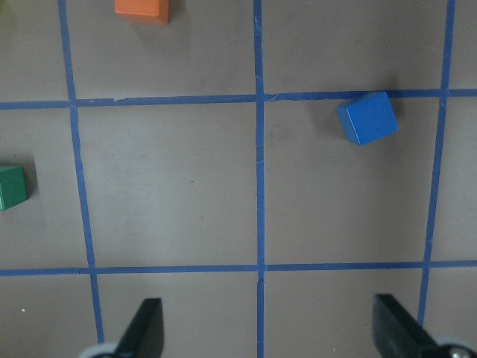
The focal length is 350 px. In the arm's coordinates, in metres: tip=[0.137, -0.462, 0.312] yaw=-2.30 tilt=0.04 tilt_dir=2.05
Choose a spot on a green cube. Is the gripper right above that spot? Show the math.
Green cube: at (12, 179)
Spot straight below the gripper: (252, 186)
Gap right in the image ≈ -0.315 m
Gap up in the image ≈ 0.020 m
Image right, in the arm's axes = (cos(yaw), sin(yaw)) = (cos(-2.30), sin(-2.30)) = (-0.666, -0.746)
Image up, in the arm's axes = (-sin(yaw), cos(yaw)) = (0.746, -0.666)
Move = gap right * image right + gap up * image up = -0.315 * (-0.666, -0.746) + 0.020 * (0.746, -0.666) = (0.225, 0.222) m
Target = tip + move = (0.137, -0.462) + (0.225, 0.222) = (0.362, -0.240) m
Length of the move = sqrt(0.225^2 + 0.222^2) = 0.316 m
Lined up (within 0.02 m)? 0.316 >= 0.02, so no
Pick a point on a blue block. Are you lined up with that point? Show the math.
Blue block: at (367, 117)
Spot straight below the gripper: (252, 186)
Gap right in the image ≈ 0.133 m
Gap up in the image ≈ 0.088 m
Image right, in the arm's axes = (cos(yaw), sin(yaw)) = (cos(-2.30), sin(-2.30)) = (-0.666, -0.746)
Image up, in the arm's axes = (-sin(yaw), cos(yaw)) = (0.746, -0.666)
Move = gap right * image right + gap up * image up = 0.133 * (-0.666, -0.746) + 0.088 * (0.746, -0.666) = (-0.023, -0.158) m
Target = tip + move = (0.137, -0.462) + (-0.023, -0.158) = (0.114, -0.620) m
Length of the move = sqrt((-0.023)^2 + (-0.158)^2) = 0.160 m
Lined up (within 0.02 m)? 0.160 >= 0.02, so no
